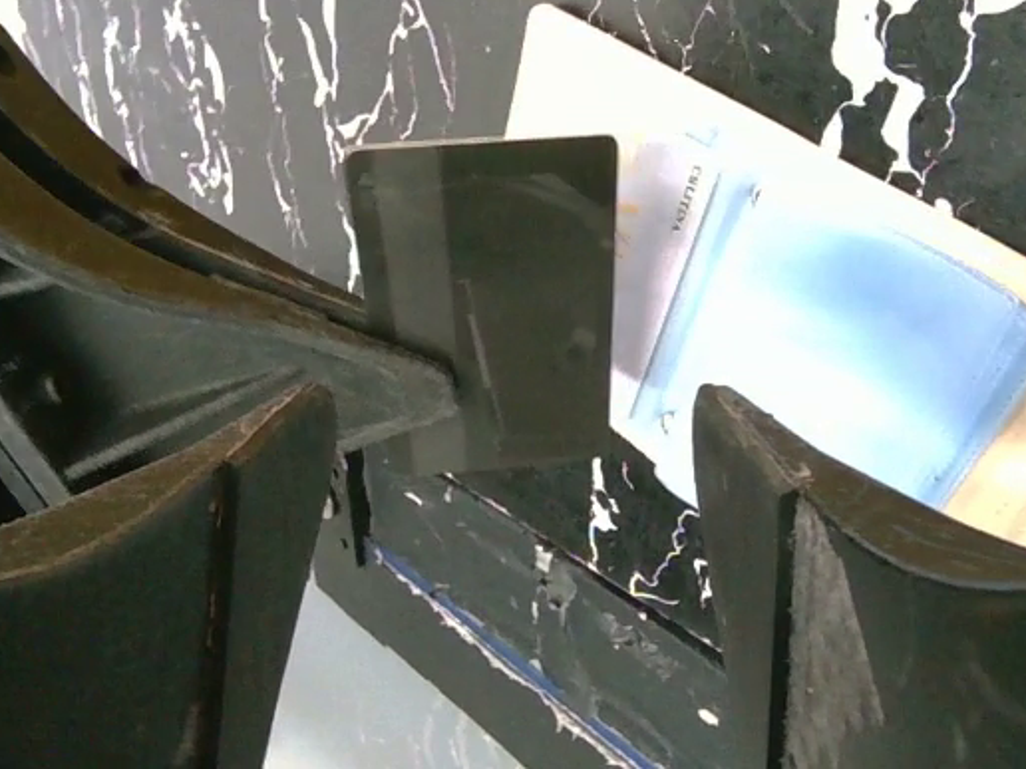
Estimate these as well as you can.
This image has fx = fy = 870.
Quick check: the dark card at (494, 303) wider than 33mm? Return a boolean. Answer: True
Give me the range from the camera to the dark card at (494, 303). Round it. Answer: 18cm.
